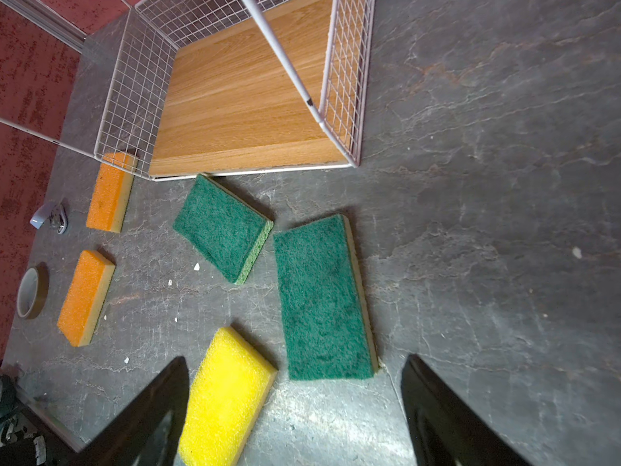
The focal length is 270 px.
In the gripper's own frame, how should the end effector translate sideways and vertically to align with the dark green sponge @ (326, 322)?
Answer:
3.0 centimeters right / 7.7 centimeters down.
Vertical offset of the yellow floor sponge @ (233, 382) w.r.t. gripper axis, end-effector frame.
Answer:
14.6 centimeters down.
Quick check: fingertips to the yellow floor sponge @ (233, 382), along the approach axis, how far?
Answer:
9.5 centimeters.
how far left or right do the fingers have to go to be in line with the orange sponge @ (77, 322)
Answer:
30.8 centimeters left.
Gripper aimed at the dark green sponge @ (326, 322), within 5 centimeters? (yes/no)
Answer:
No.
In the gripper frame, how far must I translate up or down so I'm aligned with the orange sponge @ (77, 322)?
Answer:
21.3 centimeters down.
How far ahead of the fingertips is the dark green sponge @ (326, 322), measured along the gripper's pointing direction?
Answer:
9.5 centimeters.
